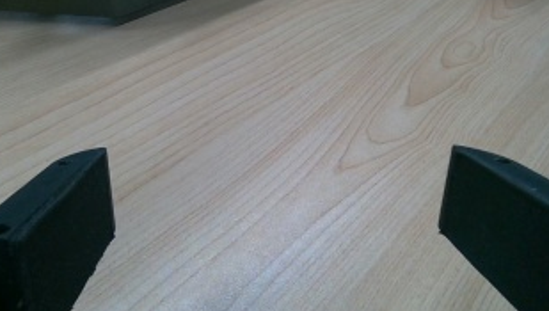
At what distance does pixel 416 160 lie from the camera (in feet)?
0.657

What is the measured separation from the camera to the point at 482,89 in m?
0.249

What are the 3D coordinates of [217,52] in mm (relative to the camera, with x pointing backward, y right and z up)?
(-246, -37, 67)

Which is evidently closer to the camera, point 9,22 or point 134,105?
point 134,105

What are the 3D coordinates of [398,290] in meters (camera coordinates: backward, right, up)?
(-0.152, 0.046, -0.051)

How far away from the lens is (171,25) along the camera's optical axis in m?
0.262

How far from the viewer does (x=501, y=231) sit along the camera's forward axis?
80 mm

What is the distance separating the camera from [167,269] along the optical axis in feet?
0.475

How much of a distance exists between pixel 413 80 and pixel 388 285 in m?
0.142

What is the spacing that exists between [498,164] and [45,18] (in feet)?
0.928

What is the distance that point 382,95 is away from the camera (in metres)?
0.235

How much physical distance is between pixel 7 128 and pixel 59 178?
139 mm

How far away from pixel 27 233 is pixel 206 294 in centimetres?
9.1

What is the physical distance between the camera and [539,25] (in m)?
0.316

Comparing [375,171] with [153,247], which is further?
[375,171]

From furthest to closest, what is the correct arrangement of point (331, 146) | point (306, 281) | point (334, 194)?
point (331, 146)
point (334, 194)
point (306, 281)

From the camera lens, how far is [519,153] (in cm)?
21.3

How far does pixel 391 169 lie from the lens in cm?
19.4

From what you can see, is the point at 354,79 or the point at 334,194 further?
the point at 354,79

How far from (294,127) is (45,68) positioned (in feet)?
0.497

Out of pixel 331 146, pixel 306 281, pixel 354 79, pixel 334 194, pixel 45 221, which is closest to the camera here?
pixel 45 221

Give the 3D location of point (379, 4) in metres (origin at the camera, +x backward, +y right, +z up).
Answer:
(-0.316, 0.084, 0.122)

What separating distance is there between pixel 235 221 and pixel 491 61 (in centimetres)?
21.6
